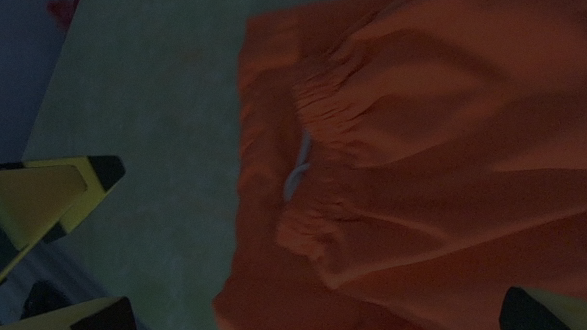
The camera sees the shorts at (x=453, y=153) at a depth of 24.2 centimetres.
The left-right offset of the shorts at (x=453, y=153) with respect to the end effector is 9.0 centimetres to the right.
